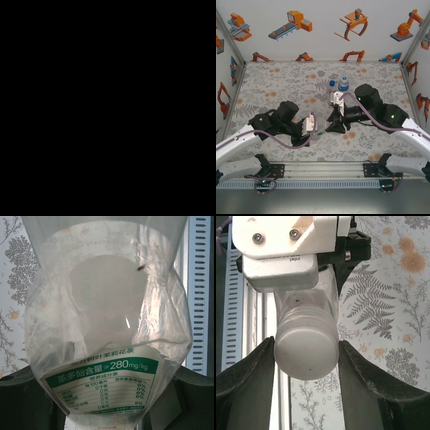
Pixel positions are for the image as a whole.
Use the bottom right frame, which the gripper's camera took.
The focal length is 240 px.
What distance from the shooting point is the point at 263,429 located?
0.11 m

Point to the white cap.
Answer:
(304, 350)

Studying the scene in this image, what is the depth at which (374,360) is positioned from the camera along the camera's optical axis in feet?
1.44

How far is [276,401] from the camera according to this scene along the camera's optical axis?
0.43m

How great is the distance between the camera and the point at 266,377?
114 mm

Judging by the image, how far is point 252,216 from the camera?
12.8 cm

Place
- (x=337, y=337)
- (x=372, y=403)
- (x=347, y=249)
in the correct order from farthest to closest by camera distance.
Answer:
(x=347, y=249), (x=337, y=337), (x=372, y=403)

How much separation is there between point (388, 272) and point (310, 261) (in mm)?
385

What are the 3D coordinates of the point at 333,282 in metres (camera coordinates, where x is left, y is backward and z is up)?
(-0.009, -0.205, 0.034)

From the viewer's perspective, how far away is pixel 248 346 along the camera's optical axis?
46.1 cm

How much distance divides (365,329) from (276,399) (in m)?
0.21

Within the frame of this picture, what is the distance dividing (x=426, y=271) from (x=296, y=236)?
0.42 metres

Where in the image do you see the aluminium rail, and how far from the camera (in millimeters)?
[233,321], 476 millimeters

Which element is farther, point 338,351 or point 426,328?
point 426,328

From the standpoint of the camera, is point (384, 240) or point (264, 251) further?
point (384, 240)

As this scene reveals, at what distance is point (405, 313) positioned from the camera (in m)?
0.46

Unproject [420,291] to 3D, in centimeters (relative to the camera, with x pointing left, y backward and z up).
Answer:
(-18.6, -46.6, 6.1)

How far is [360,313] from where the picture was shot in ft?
1.52

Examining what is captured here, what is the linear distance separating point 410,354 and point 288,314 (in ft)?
1.12
